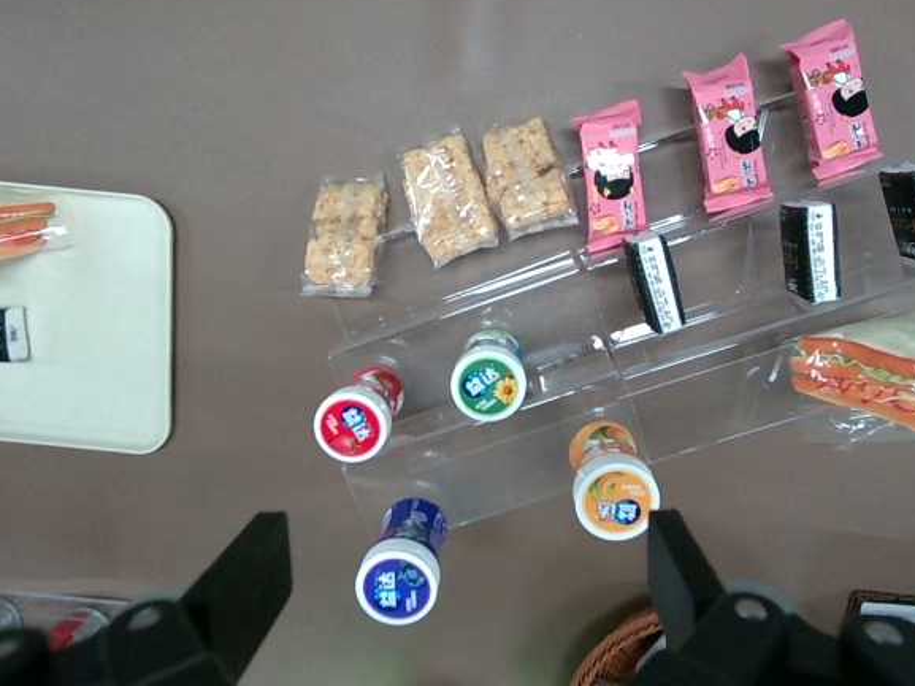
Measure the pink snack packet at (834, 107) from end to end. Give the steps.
Real span ≈ 12.0 cm
Edge pixels: (814, 30), (850, 168)
Span in pixels = sqrt((850 - 814)^2 + (168 - 30)^2) = 143 px
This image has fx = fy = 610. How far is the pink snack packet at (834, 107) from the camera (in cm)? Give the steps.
Depth = focal length * real span / span in pixels = 610 * 12.0 / 143 = 51.2 cm
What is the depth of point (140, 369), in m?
0.625
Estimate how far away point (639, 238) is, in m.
0.467
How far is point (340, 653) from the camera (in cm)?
67.2
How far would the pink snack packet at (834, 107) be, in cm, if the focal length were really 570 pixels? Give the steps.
Depth = focal length * real span / span in pixels = 570 * 12.0 / 143 = 47.8 cm
